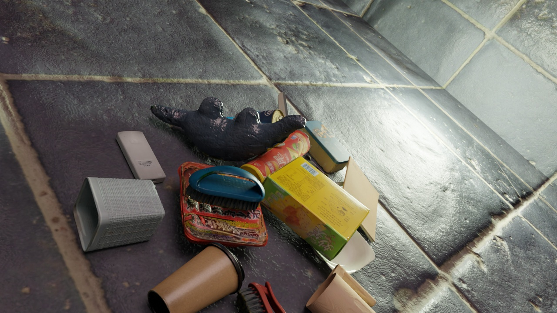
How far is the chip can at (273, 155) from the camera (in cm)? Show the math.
Edges: (249, 172), (307, 135)
True size across the line of sight ≈ 16.5 cm
Apparent size = sqrt((307 - 249)^2 + (172 - 135)^2) = 69 px
Focal length ≈ 400 px
Depth = focal length * true size / apparent size = 400 * 16.5 / 69 = 95.7 cm
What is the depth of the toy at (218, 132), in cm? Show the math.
Edges: (149, 108), (287, 138)
True size across the line of sight ≈ 31.5 cm
Apparent size = sqrt((287 - 149)^2 + (138 - 108)^2) = 141 px
Depth = focal length * true size / apparent size = 400 * 31.5 / 141 = 89.4 cm
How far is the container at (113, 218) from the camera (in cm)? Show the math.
Edges: (73, 213), (164, 213)
True size across the line of sight ≈ 14.8 cm
Apparent size = 164 - 73 = 91 px
Depth = focal length * true size / apparent size = 400 * 14.8 / 91 = 65.1 cm
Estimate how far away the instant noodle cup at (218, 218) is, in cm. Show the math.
Edges: (180, 207), (261, 208)
True size across the line of sight ≈ 15.4 cm
Apparent size = sqrt((261 - 180)^2 + (208 - 207)^2) = 81 px
Depth = focal length * true size / apparent size = 400 * 15.4 / 81 = 76.0 cm
